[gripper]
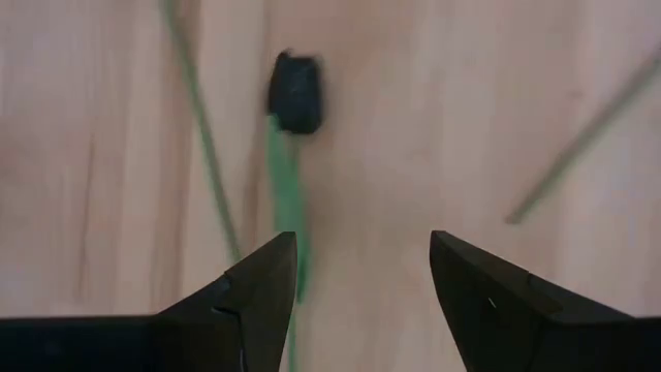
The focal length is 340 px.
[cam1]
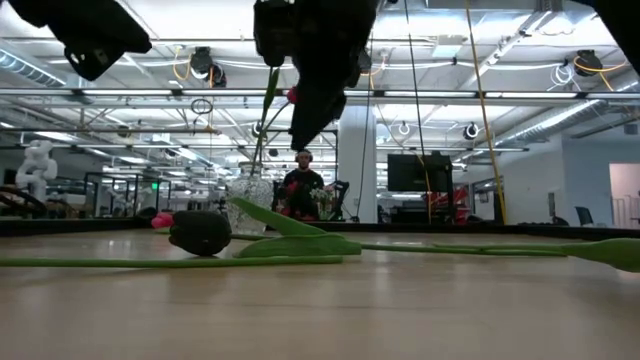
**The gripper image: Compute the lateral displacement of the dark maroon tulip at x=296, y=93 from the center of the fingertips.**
Left: 29mm

